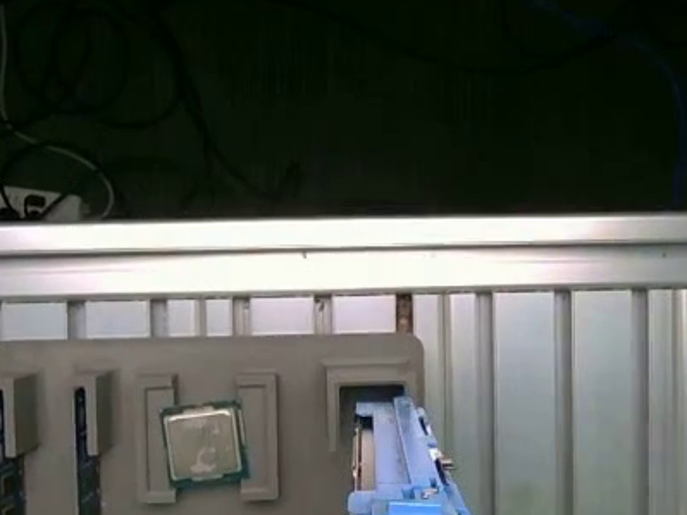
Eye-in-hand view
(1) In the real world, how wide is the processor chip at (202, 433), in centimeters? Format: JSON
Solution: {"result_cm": 3.4}
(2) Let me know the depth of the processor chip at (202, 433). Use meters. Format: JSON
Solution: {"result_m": 0.312}
